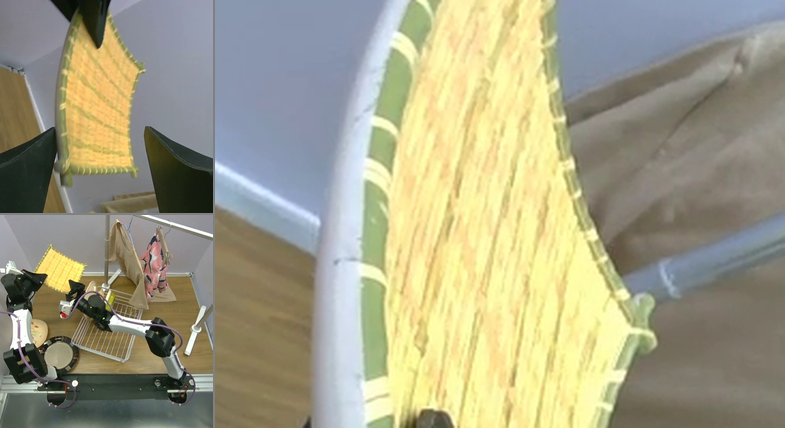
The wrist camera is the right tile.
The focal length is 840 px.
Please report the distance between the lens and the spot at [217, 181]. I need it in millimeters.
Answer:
around 596 mm
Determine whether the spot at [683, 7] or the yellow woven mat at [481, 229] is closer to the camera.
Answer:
the yellow woven mat at [481, 229]
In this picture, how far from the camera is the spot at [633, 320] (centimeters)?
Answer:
around 34 cm
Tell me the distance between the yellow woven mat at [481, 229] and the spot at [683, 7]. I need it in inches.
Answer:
around 15 in
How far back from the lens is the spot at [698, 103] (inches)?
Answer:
around 22 in
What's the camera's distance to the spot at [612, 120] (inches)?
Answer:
around 23 in
